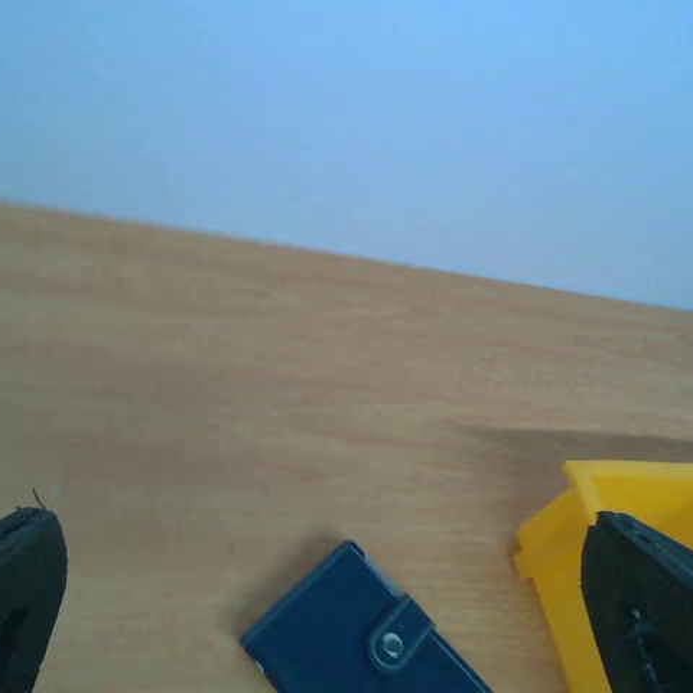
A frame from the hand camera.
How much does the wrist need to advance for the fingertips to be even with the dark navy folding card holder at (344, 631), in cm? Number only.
11.4

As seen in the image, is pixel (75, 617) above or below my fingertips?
below

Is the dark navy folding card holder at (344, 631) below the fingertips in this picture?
yes

